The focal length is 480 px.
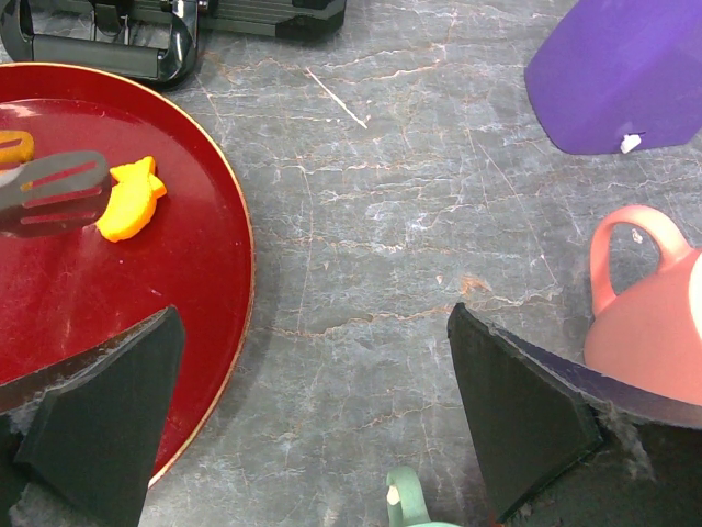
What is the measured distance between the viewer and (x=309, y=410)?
0.269 m

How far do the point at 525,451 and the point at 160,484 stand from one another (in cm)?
21.8

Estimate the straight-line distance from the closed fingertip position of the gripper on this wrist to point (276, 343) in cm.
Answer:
13.9

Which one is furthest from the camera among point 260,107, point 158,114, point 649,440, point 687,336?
point 260,107

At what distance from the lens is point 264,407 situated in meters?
0.267

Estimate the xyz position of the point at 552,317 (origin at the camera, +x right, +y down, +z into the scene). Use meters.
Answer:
(0.126, 0.034, 0.305)

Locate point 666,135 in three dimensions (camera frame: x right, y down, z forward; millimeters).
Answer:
(224, -91, 351)

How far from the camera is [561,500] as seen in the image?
85 millimetres

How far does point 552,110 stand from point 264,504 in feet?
1.044

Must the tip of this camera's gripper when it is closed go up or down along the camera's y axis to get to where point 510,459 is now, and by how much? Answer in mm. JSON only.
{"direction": "down", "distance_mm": 26}

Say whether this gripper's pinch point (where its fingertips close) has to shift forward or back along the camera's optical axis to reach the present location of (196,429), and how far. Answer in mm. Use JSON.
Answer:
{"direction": "forward", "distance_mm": 84}

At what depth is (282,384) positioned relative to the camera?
0.272m

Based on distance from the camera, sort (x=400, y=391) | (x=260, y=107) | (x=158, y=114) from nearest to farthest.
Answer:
(x=400, y=391), (x=158, y=114), (x=260, y=107)

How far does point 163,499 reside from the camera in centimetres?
24.4

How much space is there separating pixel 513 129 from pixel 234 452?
29.1 cm

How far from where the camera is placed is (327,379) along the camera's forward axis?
10.89 inches

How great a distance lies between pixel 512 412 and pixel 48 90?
0.356 meters

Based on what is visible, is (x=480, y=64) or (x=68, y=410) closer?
(x=68, y=410)

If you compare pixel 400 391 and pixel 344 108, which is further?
pixel 344 108

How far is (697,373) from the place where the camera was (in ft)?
0.680

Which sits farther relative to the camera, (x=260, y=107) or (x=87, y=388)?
(x=260, y=107)

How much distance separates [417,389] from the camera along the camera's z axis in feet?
0.919

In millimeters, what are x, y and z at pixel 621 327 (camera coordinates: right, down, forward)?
(141, 34, 257)

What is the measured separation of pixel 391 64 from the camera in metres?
0.367

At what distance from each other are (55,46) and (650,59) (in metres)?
0.379

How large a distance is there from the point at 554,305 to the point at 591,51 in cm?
16.3

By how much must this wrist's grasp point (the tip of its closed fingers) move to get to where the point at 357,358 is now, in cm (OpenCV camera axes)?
(1.5, 3.9, 13.4)
